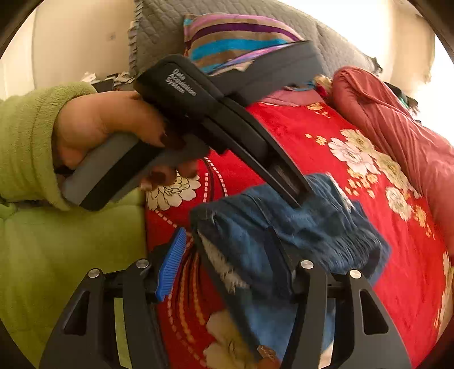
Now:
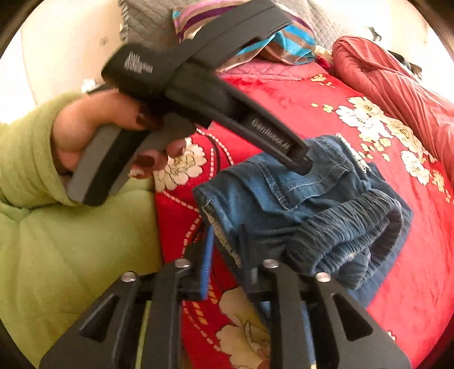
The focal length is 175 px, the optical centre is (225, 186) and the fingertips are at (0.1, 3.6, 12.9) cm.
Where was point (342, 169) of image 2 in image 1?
[332, 208]
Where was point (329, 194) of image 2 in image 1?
[319, 227]
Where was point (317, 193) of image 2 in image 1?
[310, 226]
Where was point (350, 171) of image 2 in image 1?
[339, 211]
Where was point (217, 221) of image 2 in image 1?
[213, 245]
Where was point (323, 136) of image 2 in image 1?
[314, 175]
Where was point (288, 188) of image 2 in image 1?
[283, 220]
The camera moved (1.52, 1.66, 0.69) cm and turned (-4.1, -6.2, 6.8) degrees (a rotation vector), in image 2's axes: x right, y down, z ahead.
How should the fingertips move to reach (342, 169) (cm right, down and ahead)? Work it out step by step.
Match in image 1: (332, 208)
Lens distortion: too large to triangulate
Depth by eye ≈ 14.3 cm
Right of the camera ≈ 11.5 cm
Down from the camera ≈ -1.7 cm
Offset = (right, down, depth) − fingertips = (11.5, -1.7, 14.3) − (0.1, 3.6, 12.9) = (11.4, -5.3, 1.4) cm
Between the fingers? no
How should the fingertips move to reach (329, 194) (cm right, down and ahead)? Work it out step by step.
Match in image 1: (319, 227)
Lens distortion: too large to triangulate
Depth by eye ≈ 13.5 cm
Right of the camera ≈ 9.3 cm
Down from the camera ≈ 0.7 cm
Offset = (right, down, depth) − fingertips = (9.3, 0.7, 13.5) − (0.1, 3.6, 12.9) = (9.2, -2.9, 0.6) cm
Between the fingers? no
